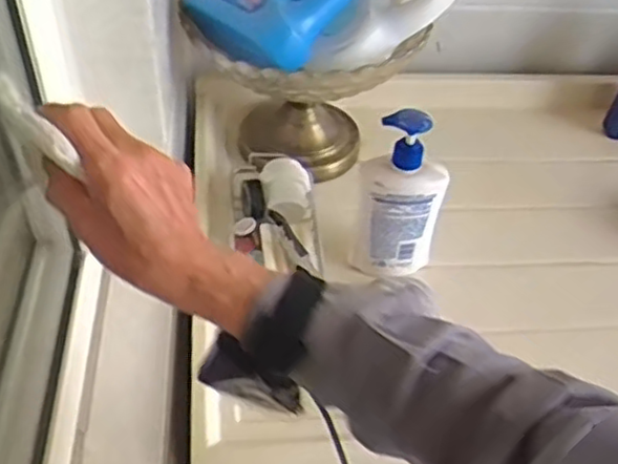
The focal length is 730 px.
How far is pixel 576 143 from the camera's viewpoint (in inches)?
40.33

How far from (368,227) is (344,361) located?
0.338 meters

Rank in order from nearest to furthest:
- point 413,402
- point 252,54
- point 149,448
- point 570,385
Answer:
point 570,385 < point 413,402 < point 149,448 < point 252,54

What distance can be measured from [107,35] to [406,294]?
387mm

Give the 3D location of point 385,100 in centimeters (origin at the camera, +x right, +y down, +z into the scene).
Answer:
(11.1, -18.9, 105.7)

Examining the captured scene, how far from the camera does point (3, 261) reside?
0.737 metres

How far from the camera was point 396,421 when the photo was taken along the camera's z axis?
0.441 meters

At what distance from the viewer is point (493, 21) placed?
106.6 centimetres

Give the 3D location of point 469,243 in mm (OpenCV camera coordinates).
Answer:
(195, 14, 881)

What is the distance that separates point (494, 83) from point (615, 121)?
17.9 cm

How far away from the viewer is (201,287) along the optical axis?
45.8 cm

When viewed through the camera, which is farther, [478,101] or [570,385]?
[478,101]

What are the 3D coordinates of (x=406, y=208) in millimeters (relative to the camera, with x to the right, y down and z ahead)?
(100, -24, 746)

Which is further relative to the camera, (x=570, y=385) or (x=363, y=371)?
(x=363, y=371)

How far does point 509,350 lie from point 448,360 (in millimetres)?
431

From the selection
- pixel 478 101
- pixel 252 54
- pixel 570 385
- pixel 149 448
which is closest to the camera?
pixel 570 385

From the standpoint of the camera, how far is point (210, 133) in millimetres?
939

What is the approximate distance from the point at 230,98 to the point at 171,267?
22.80 inches

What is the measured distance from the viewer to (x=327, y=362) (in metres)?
0.448

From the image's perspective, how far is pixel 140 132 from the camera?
0.736 metres

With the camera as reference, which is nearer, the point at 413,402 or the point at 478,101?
the point at 413,402

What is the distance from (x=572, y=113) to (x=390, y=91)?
299 millimetres

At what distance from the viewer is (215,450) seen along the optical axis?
652mm
